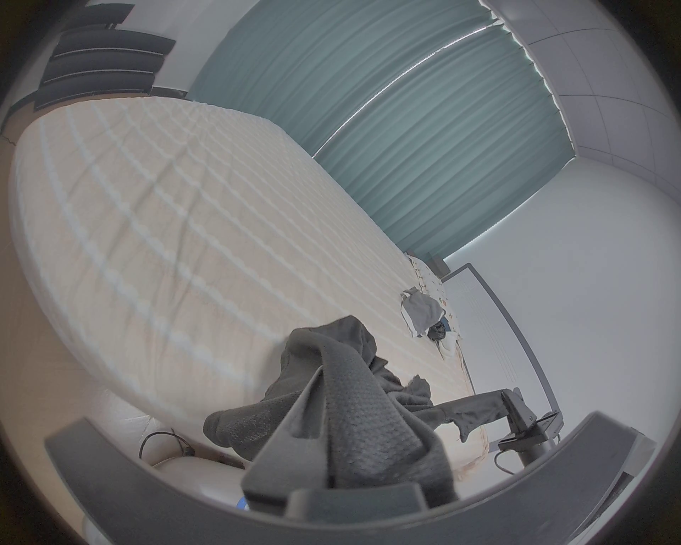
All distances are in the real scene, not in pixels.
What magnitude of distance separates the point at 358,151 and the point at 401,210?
2.261 feet

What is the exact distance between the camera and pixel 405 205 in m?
1.665

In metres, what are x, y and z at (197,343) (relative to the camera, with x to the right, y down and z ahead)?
(-0.164, 0.083, 0.172)

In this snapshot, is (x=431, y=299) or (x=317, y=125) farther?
(x=317, y=125)

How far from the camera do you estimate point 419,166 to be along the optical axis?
1.438 metres

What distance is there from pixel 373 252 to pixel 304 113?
1428 mm

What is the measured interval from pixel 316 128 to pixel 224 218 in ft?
5.112

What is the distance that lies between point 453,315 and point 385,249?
0.693 metres

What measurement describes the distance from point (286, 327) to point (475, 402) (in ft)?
1.028

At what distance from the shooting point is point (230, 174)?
1.248ft

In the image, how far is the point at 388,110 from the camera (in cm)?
120.2

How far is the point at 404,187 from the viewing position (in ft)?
5.144

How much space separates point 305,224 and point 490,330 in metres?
1.366

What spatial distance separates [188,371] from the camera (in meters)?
0.149

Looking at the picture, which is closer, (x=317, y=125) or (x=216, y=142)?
(x=216, y=142)

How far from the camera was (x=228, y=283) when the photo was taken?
0.248 metres

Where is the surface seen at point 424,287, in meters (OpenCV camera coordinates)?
(0.618, 0.108, 1.265)

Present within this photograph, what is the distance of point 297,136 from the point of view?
1.403 m

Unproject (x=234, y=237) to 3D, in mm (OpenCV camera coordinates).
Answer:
(-187, -62, 301)

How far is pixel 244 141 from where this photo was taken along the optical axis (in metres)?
0.546

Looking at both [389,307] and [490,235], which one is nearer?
[389,307]

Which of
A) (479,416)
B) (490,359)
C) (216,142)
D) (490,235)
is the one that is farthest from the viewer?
(490,235)

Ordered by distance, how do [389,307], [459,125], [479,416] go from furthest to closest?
[459,125]
[389,307]
[479,416]
